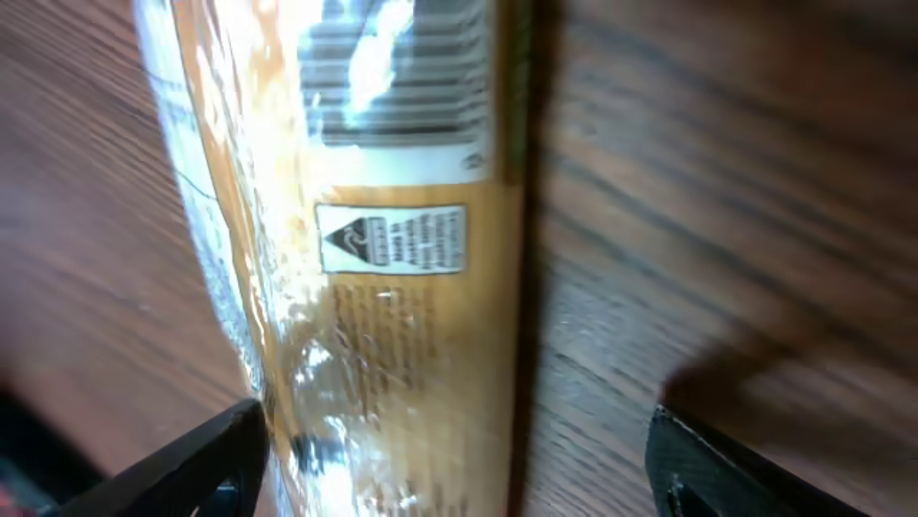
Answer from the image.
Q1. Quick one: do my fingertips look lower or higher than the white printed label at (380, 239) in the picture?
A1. lower

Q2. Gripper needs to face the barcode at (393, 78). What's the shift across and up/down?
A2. left: 0.8 cm; up: 6.7 cm

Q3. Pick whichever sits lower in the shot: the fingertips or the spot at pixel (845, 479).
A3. the spot at pixel (845, 479)

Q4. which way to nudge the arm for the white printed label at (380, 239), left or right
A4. left

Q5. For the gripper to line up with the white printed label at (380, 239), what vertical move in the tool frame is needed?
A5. up: 4.3 cm

